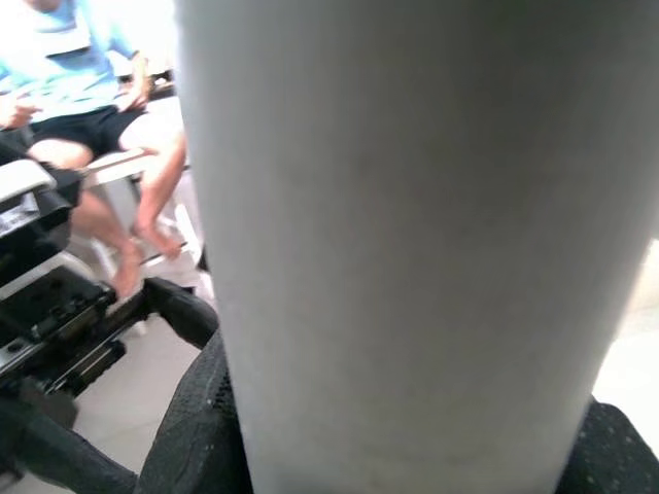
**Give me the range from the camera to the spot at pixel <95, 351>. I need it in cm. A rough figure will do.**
20

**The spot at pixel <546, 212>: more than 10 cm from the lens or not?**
No

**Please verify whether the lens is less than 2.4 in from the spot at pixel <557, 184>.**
Yes

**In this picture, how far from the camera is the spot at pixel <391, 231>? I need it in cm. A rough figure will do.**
5

